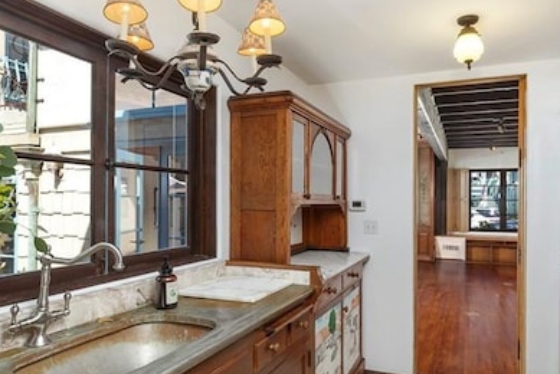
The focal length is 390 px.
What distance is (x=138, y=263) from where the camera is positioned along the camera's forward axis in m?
1.86

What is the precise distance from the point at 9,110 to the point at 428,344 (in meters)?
3.73

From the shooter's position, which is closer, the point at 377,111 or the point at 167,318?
the point at 167,318

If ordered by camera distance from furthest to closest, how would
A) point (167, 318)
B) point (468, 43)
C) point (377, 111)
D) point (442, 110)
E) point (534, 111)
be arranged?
point (442, 110) > point (377, 111) > point (534, 111) > point (468, 43) > point (167, 318)

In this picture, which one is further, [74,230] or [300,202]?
[300,202]

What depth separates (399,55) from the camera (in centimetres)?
272

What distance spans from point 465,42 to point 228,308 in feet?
6.01

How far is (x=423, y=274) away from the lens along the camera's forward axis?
691cm

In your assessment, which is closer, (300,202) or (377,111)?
(300,202)

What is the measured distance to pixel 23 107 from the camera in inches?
61.1

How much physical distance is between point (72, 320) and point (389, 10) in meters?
2.06

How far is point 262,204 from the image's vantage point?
231cm

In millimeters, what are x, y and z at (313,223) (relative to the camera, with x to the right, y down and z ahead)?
(303, 326, 3389)

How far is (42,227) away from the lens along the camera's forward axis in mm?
1539

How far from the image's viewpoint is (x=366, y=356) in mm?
3105

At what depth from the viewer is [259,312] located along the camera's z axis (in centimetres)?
151

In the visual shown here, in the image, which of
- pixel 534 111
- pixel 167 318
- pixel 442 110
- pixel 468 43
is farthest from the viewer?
pixel 442 110

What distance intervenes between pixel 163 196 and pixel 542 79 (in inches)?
107

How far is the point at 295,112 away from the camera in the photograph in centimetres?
237

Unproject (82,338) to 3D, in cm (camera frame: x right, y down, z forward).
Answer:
(-63, 49, 131)

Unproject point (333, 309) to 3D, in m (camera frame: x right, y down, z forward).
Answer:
(0.34, 0.78, 2.42)

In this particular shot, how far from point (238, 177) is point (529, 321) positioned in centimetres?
231

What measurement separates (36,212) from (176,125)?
2.80 ft
